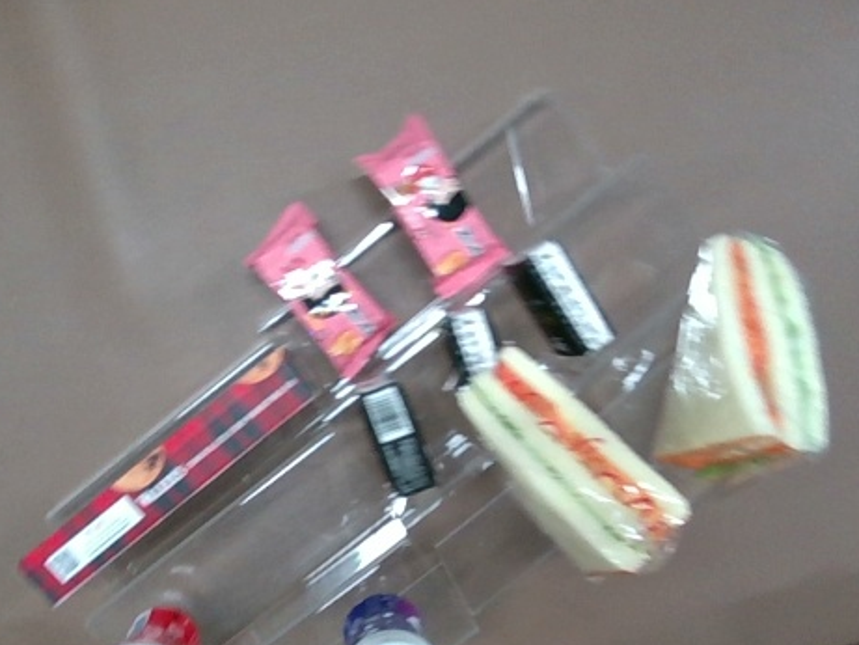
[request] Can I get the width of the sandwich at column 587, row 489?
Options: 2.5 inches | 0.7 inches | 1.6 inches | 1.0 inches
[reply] 2.5 inches
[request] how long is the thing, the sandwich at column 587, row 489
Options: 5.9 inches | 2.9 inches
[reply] 5.9 inches
